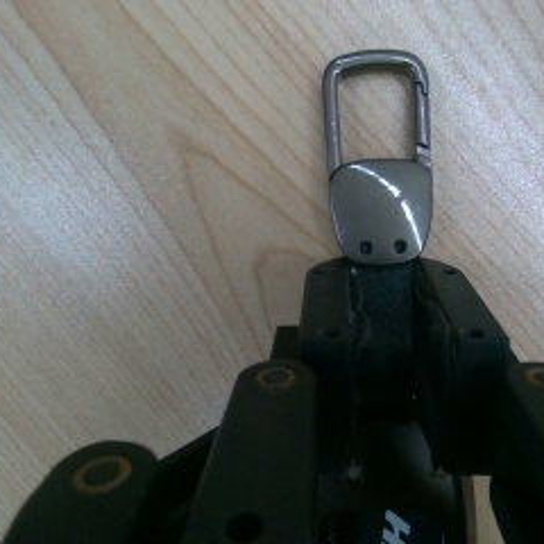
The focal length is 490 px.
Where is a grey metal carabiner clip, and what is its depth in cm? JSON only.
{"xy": [381, 187], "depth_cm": 8.4}
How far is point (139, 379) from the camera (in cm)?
11.4
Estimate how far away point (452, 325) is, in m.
0.07
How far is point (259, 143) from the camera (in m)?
0.10
